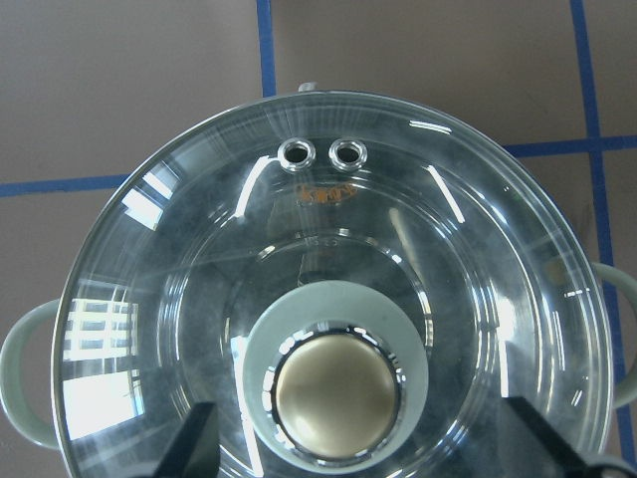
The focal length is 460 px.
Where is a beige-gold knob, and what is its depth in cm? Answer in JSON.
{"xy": [335, 392], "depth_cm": 14.0}
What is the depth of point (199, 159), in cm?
20.7
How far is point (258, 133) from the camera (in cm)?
20.8
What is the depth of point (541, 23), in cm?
35.0
